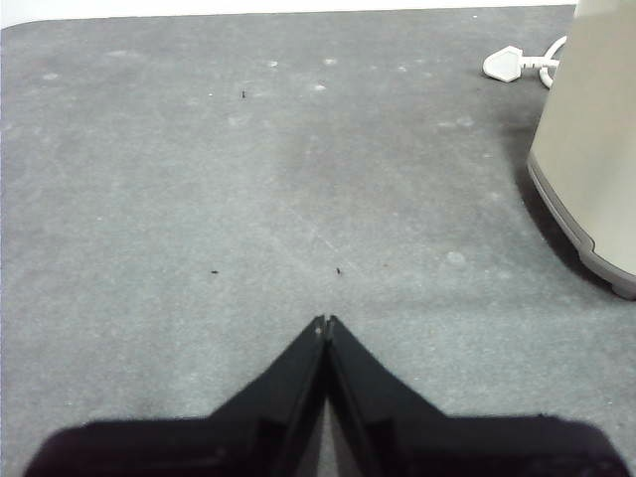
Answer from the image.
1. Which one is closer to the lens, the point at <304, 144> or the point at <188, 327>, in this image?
The point at <188, 327>.
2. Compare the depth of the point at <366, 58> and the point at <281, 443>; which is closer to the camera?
The point at <281, 443>.
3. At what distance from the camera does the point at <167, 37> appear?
Approx. 580 millimetres.
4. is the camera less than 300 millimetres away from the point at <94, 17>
No.
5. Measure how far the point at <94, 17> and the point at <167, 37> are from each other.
Approx. 158 millimetres.
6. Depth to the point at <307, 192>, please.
Approx. 325 millimetres.
